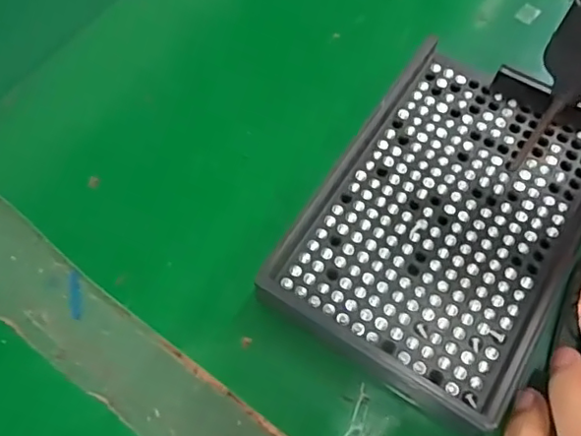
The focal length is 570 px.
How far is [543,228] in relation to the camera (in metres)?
0.220

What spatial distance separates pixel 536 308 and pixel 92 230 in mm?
174

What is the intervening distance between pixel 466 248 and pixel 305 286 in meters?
0.062

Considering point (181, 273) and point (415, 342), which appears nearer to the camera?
point (415, 342)

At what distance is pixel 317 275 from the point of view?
213 millimetres

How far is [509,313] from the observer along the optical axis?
0.206 meters

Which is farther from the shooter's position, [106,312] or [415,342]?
[106,312]

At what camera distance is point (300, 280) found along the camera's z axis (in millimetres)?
213

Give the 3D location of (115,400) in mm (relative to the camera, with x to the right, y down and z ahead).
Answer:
(-63, 65, 208)

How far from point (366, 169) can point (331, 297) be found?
5.6 cm

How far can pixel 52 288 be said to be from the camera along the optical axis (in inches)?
8.89

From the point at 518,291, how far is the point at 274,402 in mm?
96

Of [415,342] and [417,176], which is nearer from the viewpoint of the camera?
[415,342]

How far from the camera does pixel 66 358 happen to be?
0.702ft

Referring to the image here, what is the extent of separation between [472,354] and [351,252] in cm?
5.4

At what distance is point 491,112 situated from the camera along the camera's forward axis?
0.243m

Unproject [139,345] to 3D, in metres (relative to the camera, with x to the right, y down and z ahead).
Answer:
(-0.057, 0.048, 0.216)

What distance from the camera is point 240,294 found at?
0.754ft

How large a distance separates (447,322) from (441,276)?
0.055 ft

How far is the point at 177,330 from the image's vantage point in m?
0.219

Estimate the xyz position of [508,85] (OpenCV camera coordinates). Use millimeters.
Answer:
(94, -57, 246)
